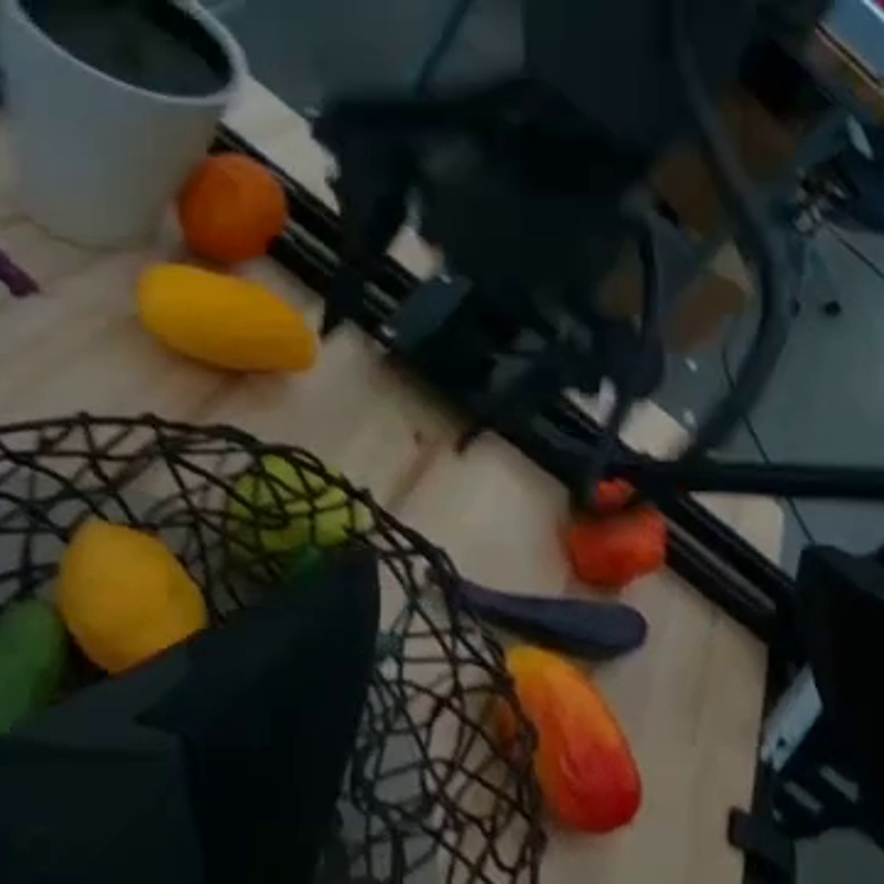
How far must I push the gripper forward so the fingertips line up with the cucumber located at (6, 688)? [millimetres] About 172 mm.
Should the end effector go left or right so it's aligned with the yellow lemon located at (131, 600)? Left.
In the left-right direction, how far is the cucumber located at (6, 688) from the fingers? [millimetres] Left: 224 mm.
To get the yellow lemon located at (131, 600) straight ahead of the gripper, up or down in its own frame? Down.
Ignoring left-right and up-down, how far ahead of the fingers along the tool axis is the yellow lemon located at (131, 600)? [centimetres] About 20.5 cm.
